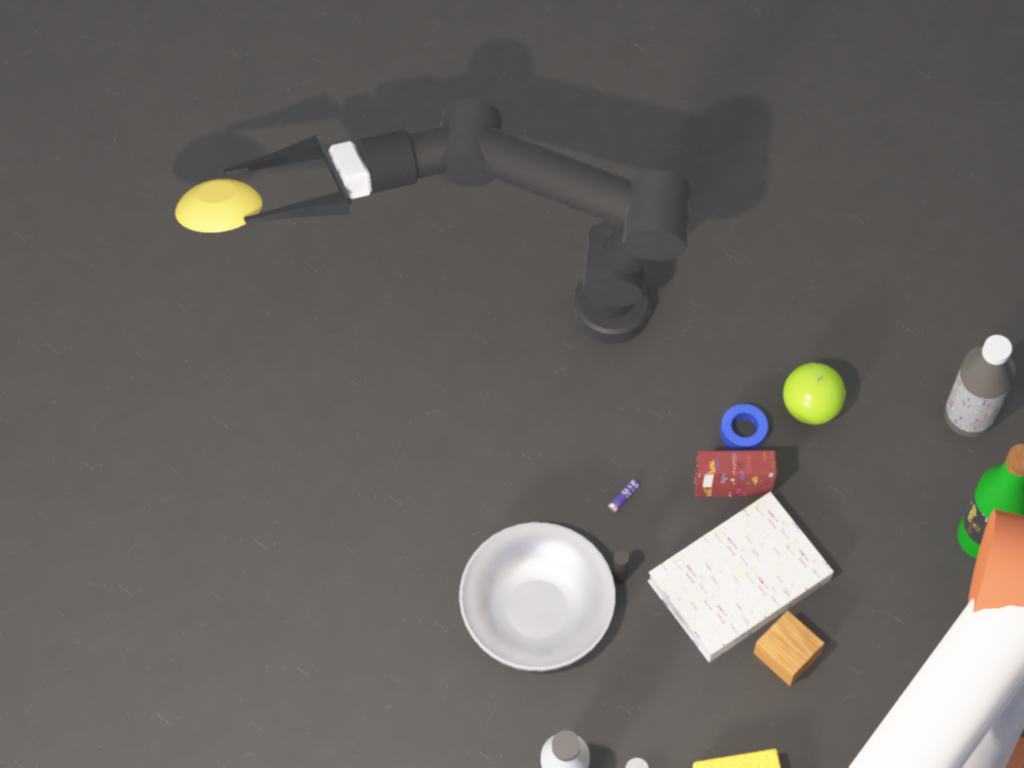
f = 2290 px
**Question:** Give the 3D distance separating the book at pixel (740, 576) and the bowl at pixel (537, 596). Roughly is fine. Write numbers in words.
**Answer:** twenty-three centimetres

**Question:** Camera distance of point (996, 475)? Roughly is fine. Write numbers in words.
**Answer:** two hundred forty-seven centimetres

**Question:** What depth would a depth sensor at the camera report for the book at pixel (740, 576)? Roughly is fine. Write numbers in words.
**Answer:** two hundred fifty-eight centimetres

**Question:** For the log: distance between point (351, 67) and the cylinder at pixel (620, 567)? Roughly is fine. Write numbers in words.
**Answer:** seventy-seven centimetres

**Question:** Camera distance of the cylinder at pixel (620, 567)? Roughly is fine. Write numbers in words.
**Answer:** two hundred fifty-six centimetres

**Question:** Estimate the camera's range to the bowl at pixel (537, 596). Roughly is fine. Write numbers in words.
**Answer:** two hundred sixty centimetres

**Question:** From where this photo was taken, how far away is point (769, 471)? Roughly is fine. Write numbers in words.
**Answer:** two hundred fifty-nine centimetres

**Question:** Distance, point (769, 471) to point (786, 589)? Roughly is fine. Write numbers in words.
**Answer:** thirteen centimetres

